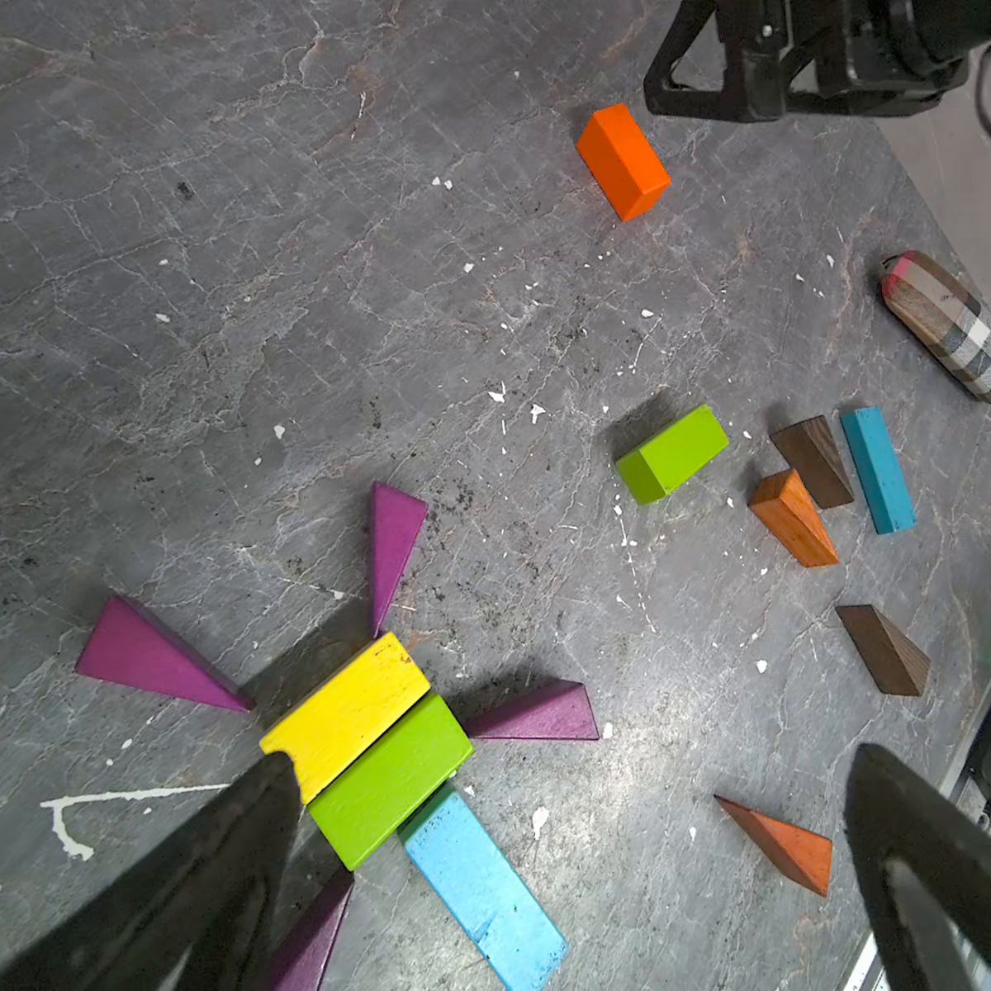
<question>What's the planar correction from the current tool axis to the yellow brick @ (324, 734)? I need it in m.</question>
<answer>left: 0.096 meters / down: 0.093 meters</answer>
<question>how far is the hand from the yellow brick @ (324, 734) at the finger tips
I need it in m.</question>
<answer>roughly 0.160 meters</answer>
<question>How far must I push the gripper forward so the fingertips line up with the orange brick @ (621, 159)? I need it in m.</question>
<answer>roughly 0.340 meters</answer>
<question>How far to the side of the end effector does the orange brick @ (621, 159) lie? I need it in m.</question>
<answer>right: 0.032 meters</answer>
